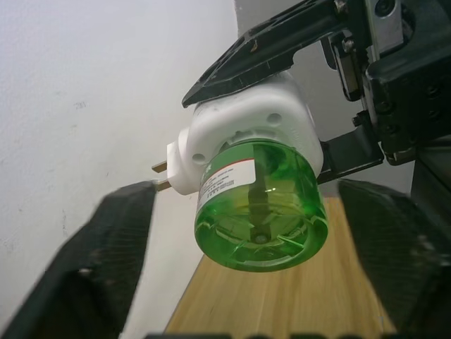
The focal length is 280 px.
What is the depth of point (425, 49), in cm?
8.5
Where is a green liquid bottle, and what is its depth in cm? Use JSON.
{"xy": [261, 217], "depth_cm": 8.6}
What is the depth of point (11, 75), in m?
0.171
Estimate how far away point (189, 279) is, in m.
0.370
